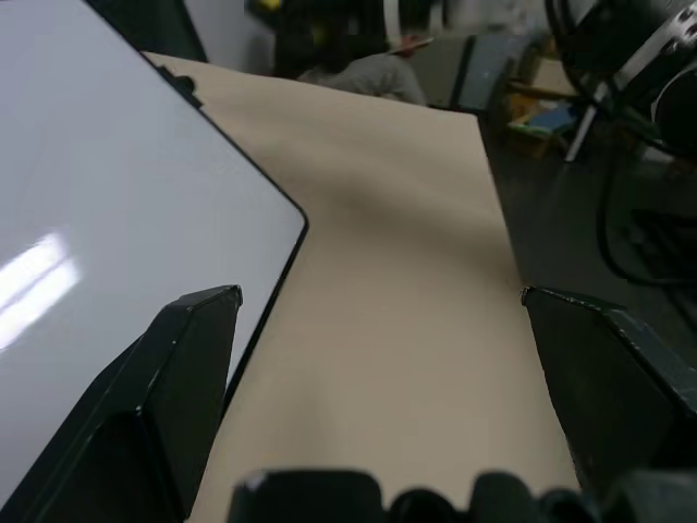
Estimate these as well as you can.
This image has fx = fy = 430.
Give the depth of pixel column 533, row 306 relative to the camera. Report lengths in cm. Roughly is fine. Answer in a sentence.
Answer:
Measured from the camera, pixel column 533, row 306 is 10 centimetres away.
Determine the distance from pixel column 533, row 306 to pixel column 303, row 221. Report lengths in cm. Roughly is fine. Answer in a sentence.
Answer:
The 3D distance between pixel column 533, row 306 and pixel column 303, row 221 comes to 23 centimetres.
Distance of pixel column 173, row 472 from the lens in cm? Roughly is fine. Answer in a sentence.
Answer:
In this image, the depth of pixel column 173, row 472 is roughly 6 centimetres.
